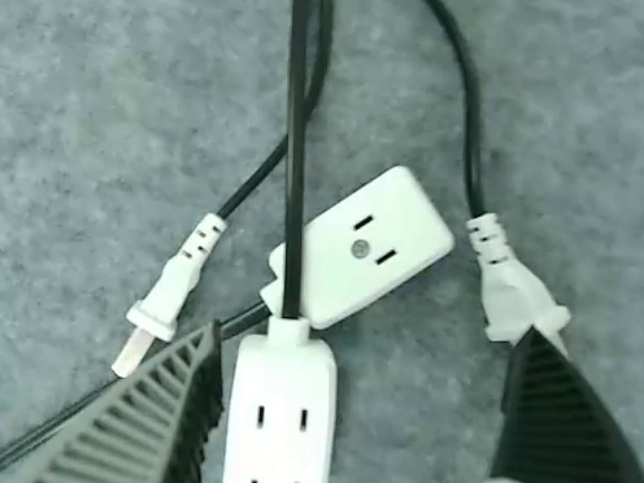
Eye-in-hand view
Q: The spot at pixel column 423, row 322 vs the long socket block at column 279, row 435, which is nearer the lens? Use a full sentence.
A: Of the spot at pixel column 423, row 322 and the long socket block at column 279, row 435, the lower depth value goes to the long socket block at column 279, row 435.
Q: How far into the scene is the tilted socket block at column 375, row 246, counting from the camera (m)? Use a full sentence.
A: The tilted socket block at column 375, row 246 lies at roughly 0.179 m from the camera.
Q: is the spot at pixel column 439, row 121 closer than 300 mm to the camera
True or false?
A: True.
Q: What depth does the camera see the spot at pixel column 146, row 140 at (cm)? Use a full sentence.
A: From the lens, the spot at pixel column 146, row 140 is about 18.9 cm away.
